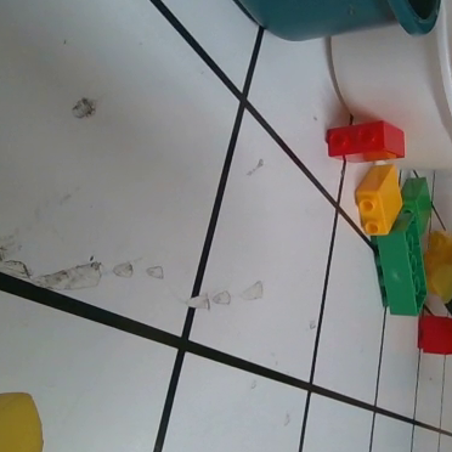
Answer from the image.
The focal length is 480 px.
Viewing the camera frame through a mirror by mistake, on which side of the gripper would the studded yellow brick seen at <377, 195> seem to be, left or right?
A. right B. left
Answer:
B
Would an arrow drawn from the gripper pointing toward the studded yellow brick seen at <377, 195> aim to the left or right?
A. left B. right
Answer:
B
